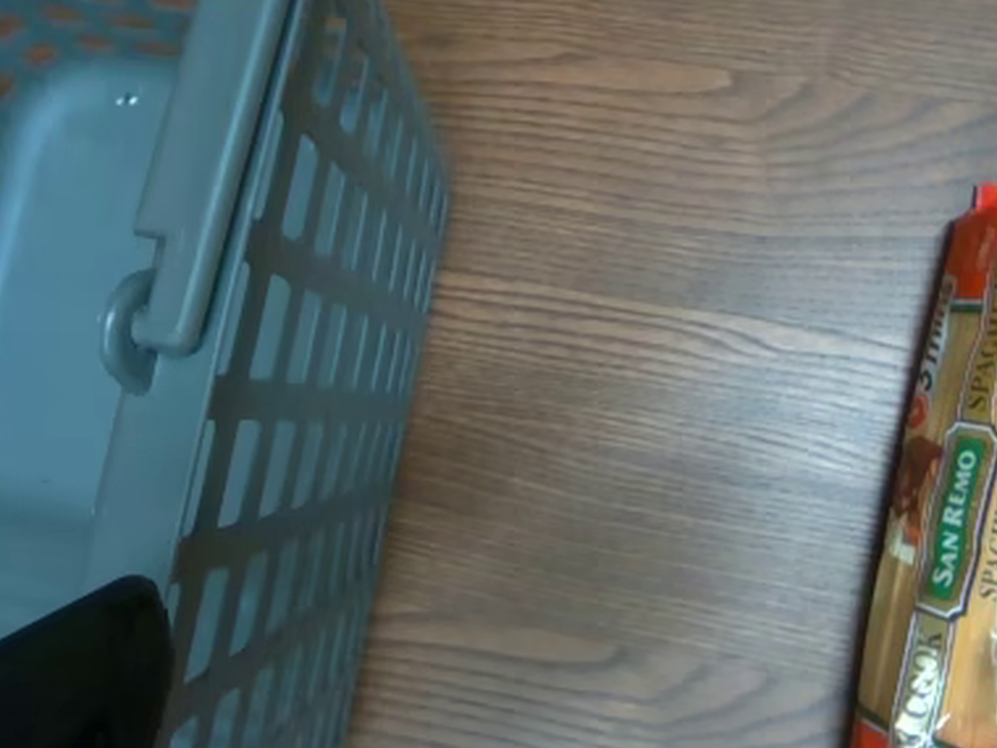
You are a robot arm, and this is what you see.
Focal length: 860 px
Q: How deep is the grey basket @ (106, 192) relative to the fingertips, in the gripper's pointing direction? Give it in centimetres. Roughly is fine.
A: 36 centimetres.
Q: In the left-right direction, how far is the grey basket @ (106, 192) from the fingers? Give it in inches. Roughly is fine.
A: Left 10 inches.
